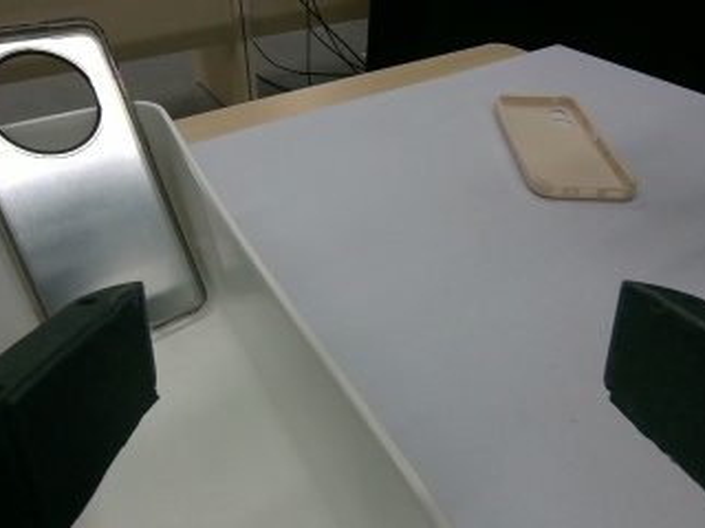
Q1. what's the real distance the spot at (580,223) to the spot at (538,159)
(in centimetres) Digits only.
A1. 8.7

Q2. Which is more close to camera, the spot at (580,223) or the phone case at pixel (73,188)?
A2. phone case at pixel (73,188)

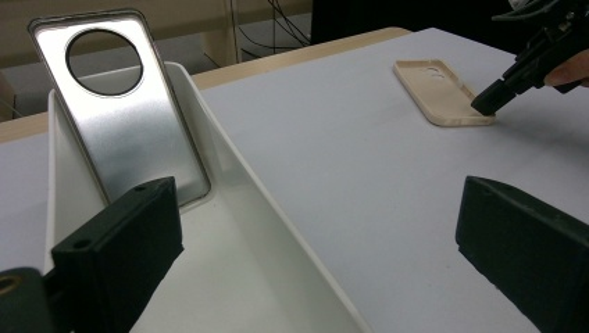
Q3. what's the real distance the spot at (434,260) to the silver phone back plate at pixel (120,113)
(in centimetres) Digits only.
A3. 27.0

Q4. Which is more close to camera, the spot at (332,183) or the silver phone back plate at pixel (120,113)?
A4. silver phone back plate at pixel (120,113)

